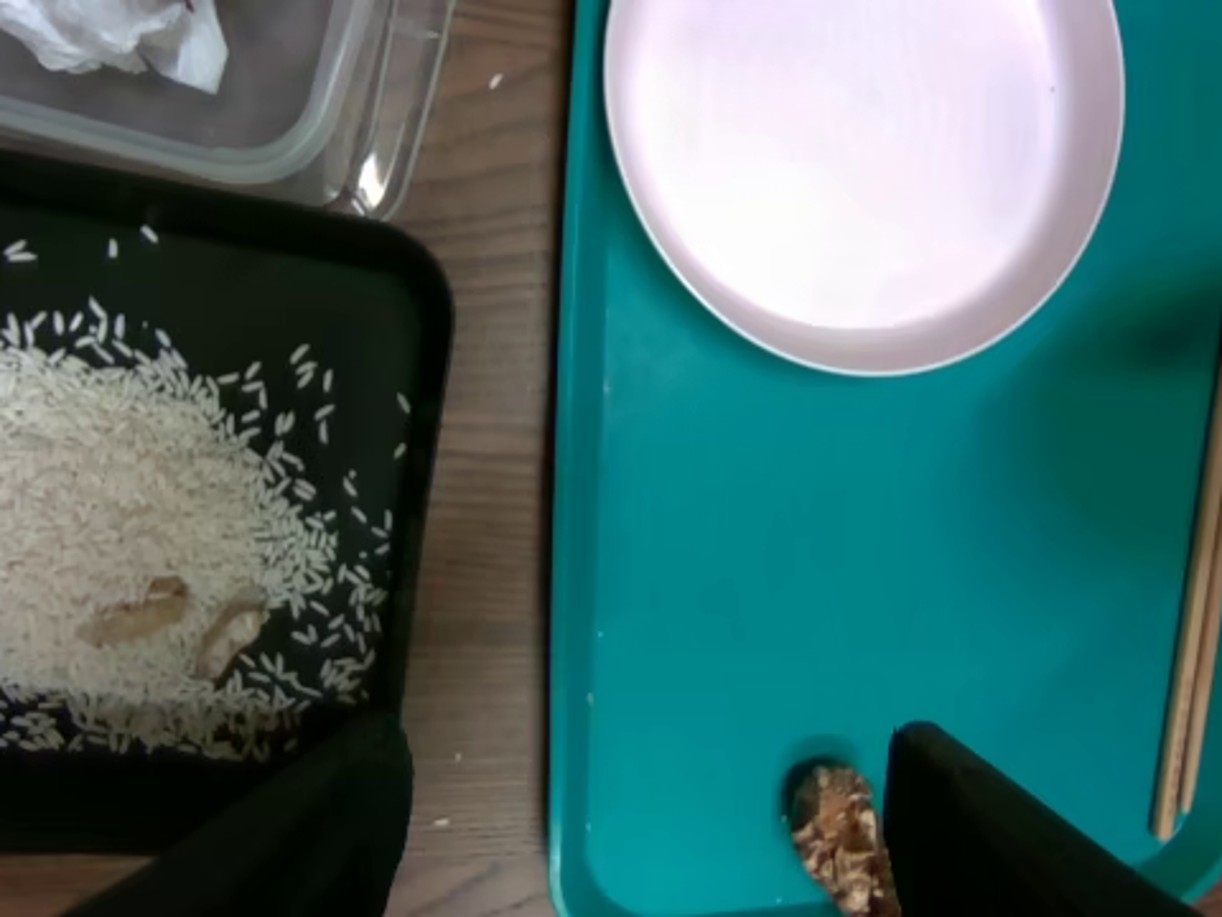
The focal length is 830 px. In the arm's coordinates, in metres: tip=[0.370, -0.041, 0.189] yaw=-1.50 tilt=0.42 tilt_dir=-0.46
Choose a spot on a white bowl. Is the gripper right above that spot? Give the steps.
White bowl: pixel (866, 141)
Going straight down, the gripper lands at: (519, 505)
Gap right in the image ~ 0.121 m
Gap up in the image ~ 0.129 m
Image right, in the arm's axes = (cos(yaw), sin(yaw)) = (cos(-1.50), sin(-1.50)) = (0.071, -0.997)
Image up, in the arm's axes = (-sin(yaw), cos(yaw)) = (0.997, 0.071)
Move = gap right * image right + gap up * image up = 0.121 * (0.071, -0.997) + 0.129 * (0.997, 0.071) = (0.137, -0.111) m
Target = tip + move = (0.370, -0.041) + (0.137, -0.111) = (0.507, -0.152) m
Distance to move = sqrt(0.137**2 + (-0.111)**2) = 0.176 m
Lined up (within 0.02 m)? 0.176 >= 0.02, so no
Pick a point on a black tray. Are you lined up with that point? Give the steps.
Black tray: pixel (260, 278)
Going straight down, the gripper lands at: (519, 505)
Gap right in the image ~ -0.080 m
Gap up in the image ~ 0.073 m
Image right, in the arm's axes = (cos(yaw), sin(yaw)) = (cos(-1.50), sin(-1.50)) = (0.071, -0.997)
Image up, in the arm's axes = (-sin(yaw), cos(yaw)) = (0.997, 0.071)
Move = gap right * image right + gap up * image up = -0.080 * (0.071, -0.997) + 0.073 * (0.997, 0.071) = (0.067, 0.085) m
Target = tip + move = (0.370, -0.041) + (0.067, 0.085) = (0.437, 0.044) m
Distance to move = sqrt(0.067**2 + 0.085**2) = 0.108 m
Lined up (within 0.02 m)? 0.108 >= 0.02, so no
